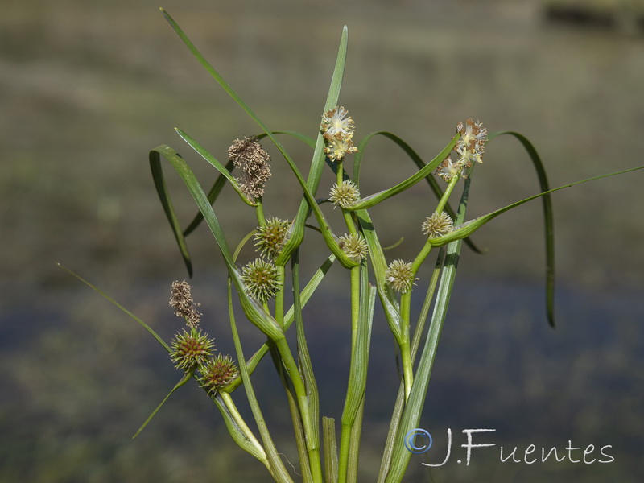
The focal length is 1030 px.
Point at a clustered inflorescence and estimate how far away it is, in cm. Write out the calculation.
Pixel: (197, 344)
Endpoints: (172, 282), (217, 390)
Apparent span = √((217 - 172)² + (390 - 282)²) = 117 px
Actual span ≈ 3.5 cm
Distance = focal length × actual span / apparent span = 1030 × 3.5 / 117 = 30.8 cm
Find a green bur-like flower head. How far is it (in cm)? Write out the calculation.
Pixel: (191, 349)
Endpoints: (172, 360), (212, 339)
Apparent span = √((212 - 172)² + (360 - 339)²) = 45 px
Actual span ≈ 1.3 cm
Distance = focal length × actual span / apparent span = 1030 × 1.3 / 45 = 29.8 cm
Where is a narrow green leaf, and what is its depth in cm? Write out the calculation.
Pixel: (317, 156)
Endpoints: (283, 264), (346, 27)
Apparent span = √((346 - 283)² + (264 - 27)²) = 245 px
Actual span ≈ 7.4 cm
Distance = focal length × actual span / apparent span = 1030 × 7.4 / 245 = 31.1 cm
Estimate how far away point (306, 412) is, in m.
0.31
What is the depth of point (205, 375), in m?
0.31
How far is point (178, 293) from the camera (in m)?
0.31
